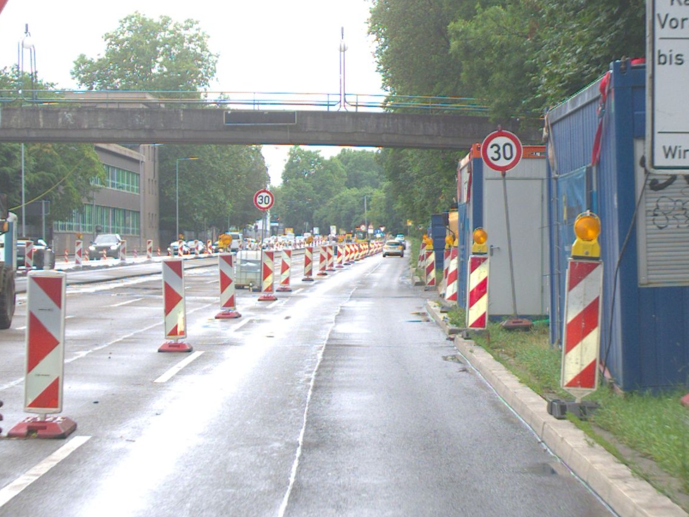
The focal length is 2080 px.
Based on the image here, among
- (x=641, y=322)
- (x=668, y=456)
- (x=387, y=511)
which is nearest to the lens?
(x=387, y=511)

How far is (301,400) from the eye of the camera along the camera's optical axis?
1966cm

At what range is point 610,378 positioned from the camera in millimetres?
16435

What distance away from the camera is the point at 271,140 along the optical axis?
59.9 metres

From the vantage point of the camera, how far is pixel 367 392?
2060 cm

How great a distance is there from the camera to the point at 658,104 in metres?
17.2

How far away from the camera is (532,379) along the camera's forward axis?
20.8 meters

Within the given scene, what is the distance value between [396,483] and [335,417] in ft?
15.2

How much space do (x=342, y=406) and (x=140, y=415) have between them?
6.81 ft

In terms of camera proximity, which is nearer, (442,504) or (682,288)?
(442,504)

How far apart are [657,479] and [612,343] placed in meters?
4.35

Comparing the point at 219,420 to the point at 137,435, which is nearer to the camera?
the point at 137,435

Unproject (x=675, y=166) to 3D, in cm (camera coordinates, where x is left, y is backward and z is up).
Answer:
(-234, -1474, 65)

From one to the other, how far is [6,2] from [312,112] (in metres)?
54.9

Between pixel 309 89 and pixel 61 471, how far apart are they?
190 feet

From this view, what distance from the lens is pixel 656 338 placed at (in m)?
17.2

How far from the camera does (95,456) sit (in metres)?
14.5

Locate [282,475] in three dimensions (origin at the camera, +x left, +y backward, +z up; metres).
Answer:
(0.40, -13.45, -1.40)

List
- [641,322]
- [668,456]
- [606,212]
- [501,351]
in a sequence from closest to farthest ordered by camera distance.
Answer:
[668,456]
[641,322]
[606,212]
[501,351]

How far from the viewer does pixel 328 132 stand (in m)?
70.8

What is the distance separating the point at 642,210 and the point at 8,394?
641 centimetres

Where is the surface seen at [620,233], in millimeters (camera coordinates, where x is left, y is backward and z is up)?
(-2448, -18452, 218)

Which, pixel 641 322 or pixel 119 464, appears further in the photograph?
pixel 641 322
